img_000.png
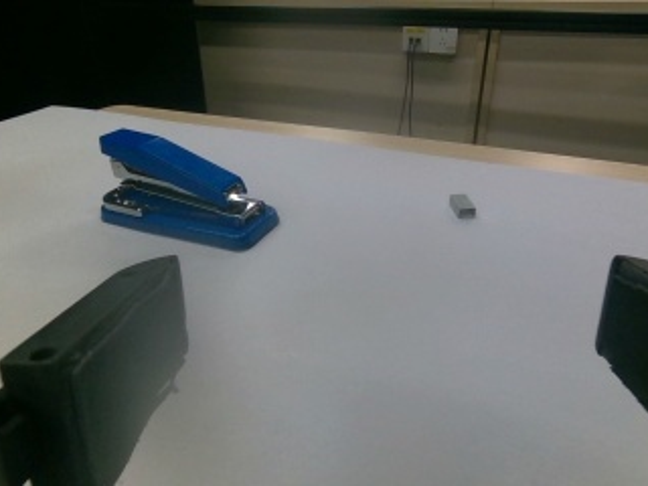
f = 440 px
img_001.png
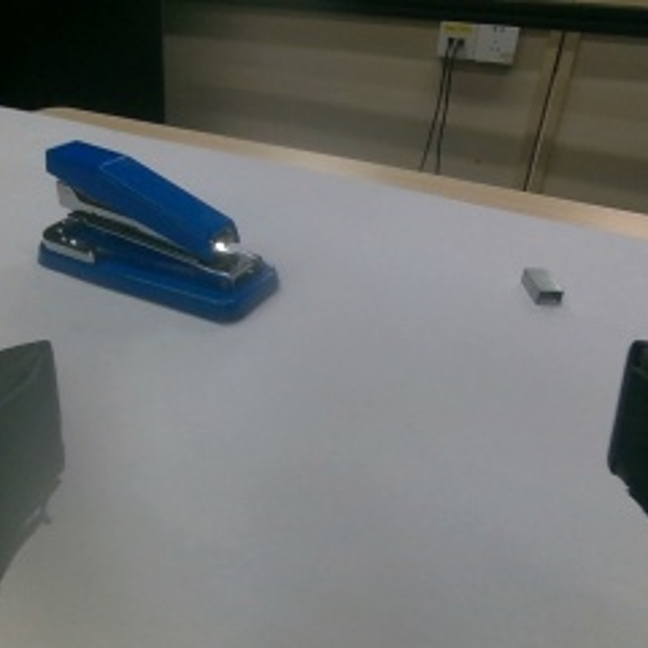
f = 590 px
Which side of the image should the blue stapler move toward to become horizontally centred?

right

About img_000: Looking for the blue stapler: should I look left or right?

left

